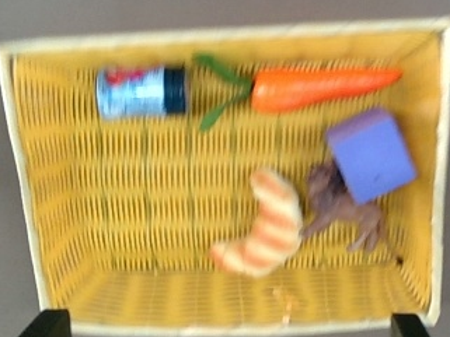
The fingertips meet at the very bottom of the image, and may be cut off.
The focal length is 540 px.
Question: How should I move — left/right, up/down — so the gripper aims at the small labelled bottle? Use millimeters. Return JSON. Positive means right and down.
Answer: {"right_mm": -112, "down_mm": -55}

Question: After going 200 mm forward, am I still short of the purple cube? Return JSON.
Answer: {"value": true}

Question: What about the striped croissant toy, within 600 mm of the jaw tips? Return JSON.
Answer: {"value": true}

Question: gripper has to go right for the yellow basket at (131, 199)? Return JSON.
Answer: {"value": false}

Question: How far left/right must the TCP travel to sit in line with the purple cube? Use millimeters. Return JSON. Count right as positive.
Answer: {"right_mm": 102}

